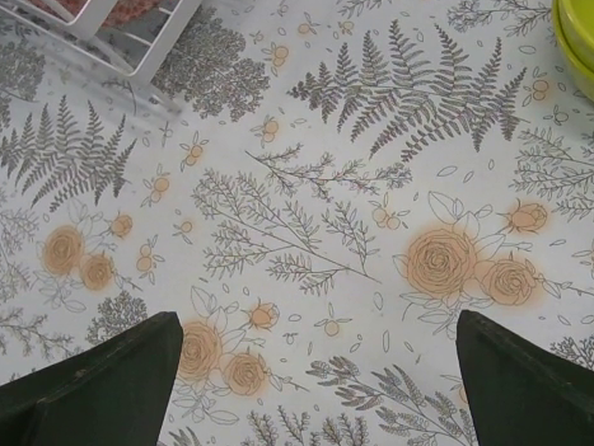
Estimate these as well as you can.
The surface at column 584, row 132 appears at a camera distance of 28.5 centimeters.
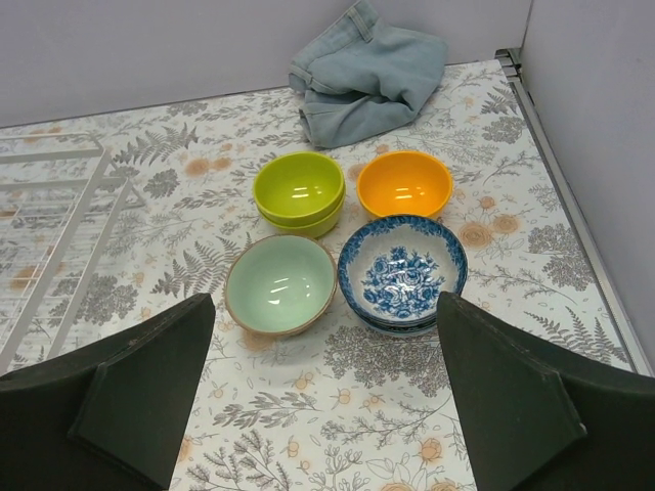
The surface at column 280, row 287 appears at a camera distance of 46.4 centimeters.
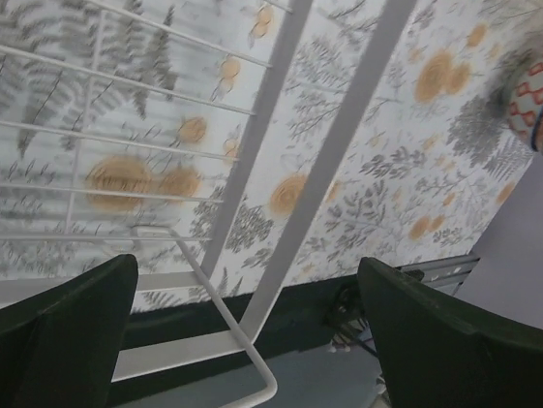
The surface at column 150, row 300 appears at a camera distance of 29.7 centimeters.
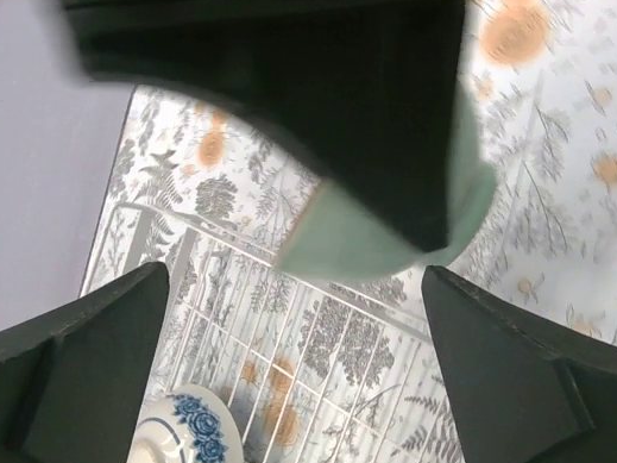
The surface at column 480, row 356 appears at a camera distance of 10.4 centimeters.
